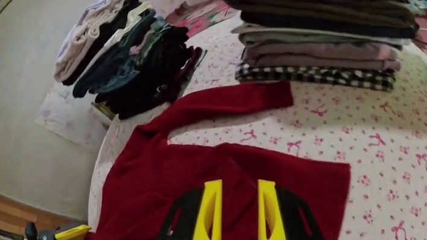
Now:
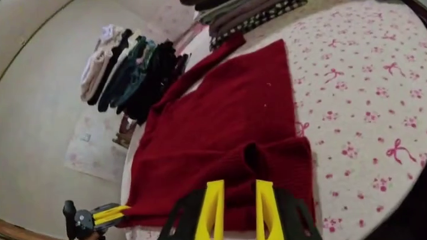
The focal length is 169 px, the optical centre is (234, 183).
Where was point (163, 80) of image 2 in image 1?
[161, 87]
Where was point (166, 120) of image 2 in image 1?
[152, 161]
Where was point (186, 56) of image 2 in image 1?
[199, 52]
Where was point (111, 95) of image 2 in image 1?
[91, 82]
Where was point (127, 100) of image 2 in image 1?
[110, 92]
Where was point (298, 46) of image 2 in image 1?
[361, 197]
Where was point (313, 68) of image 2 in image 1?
out of view
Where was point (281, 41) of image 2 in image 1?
[345, 171]
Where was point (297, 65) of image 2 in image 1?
out of view
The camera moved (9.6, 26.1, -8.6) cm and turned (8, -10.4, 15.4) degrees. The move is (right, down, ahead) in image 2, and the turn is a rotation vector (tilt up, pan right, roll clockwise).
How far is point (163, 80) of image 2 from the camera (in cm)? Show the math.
Same point in image 1: (161, 87)
Lens distortion: too large to triangulate
Depth ≈ 60.2 cm
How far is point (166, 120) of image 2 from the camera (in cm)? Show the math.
Same point in image 1: (152, 161)
Lens distortion: too large to triangulate
Depth ≈ 51.7 cm
